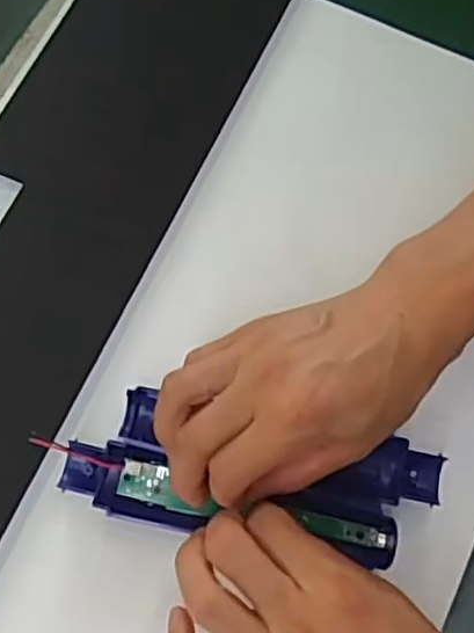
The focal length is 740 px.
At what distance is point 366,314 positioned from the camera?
34.9 centimetres

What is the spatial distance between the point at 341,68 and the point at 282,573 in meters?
0.33

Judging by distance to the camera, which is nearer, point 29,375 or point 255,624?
point 255,624

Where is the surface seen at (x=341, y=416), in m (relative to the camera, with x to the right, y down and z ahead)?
(0.046, 0.044, 0.335)

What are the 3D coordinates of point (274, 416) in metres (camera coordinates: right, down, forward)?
(0.016, 0.043, 0.326)

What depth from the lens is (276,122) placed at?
0.49 metres

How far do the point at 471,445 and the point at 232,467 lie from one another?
0.539 feet

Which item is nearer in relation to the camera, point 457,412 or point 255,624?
point 255,624

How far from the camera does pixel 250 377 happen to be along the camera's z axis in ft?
1.12

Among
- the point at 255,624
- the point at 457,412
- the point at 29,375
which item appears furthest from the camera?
the point at 29,375

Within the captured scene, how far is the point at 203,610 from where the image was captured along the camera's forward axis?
12.49 inches

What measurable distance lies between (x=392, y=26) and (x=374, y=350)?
0.913 ft

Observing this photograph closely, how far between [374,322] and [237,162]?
18.9cm

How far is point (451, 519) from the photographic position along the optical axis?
1.390ft

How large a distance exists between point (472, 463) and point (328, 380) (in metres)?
0.15

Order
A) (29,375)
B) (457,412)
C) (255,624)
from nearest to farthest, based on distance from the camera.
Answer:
(255,624), (457,412), (29,375)

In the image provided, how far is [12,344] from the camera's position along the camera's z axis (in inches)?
20.03

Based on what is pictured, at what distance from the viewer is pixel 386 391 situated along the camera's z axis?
34.0 cm

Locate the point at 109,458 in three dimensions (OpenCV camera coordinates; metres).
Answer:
(-0.068, 0.074, 0.391)

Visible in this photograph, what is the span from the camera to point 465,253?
0.36 meters

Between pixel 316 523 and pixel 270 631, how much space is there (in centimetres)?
8.9

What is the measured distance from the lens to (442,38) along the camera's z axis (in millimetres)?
508
